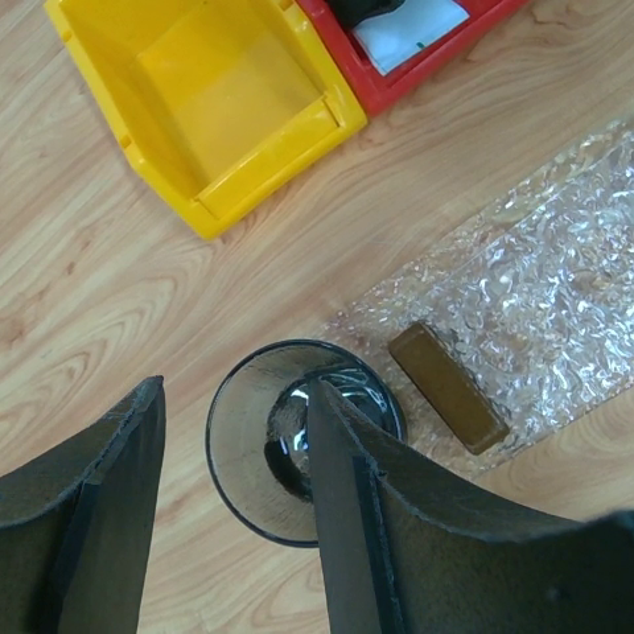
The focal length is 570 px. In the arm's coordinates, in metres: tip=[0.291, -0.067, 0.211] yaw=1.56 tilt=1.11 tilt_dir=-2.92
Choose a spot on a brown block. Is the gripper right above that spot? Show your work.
Brown block: pixel (422, 357)
Where the gripper would land: (378, 405)
Gap right in the picture ≈ 0.035 m
Gap up in the picture ≈ 0.018 m
Picture right, in the arm's axes = (cos(yaw), sin(yaw)) = (cos(1.56), sin(1.56)) = (0.011, 1.000)
Picture up, in the arm's axes = (-sin(yaw), cos(yaw)) = (-1.000, 0.011)
Move = gap right * picture right + gap up * picture up = 0.035 * (0.011, 1.000) + 0.018 * (-1.000, 0.011) = (-0.018, 0.035) m
New position = tip + move = (0.291, -0.067) + (-0.018, 0.035) = (0.273, -0.032) m
Distance to move = sqrt((-0.018)^2 + 0.035^2) = 0.039 m
Lined up (within 0.02 m)? 0.039 >= 0.02, so no
